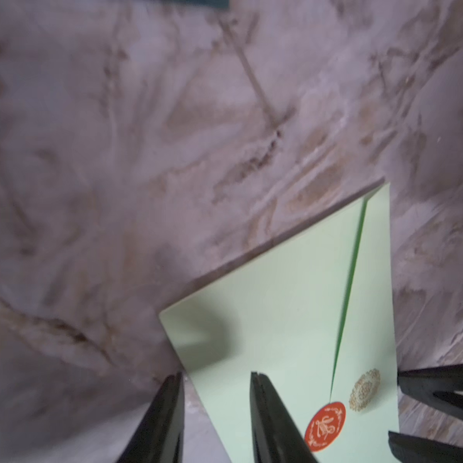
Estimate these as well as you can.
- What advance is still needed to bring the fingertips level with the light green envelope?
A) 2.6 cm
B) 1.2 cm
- A)
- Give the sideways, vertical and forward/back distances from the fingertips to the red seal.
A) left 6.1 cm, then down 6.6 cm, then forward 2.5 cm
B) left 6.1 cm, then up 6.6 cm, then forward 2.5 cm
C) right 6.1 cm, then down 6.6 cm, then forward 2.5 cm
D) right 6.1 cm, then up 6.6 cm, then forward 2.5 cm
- C)
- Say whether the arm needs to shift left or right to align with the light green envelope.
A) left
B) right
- B)
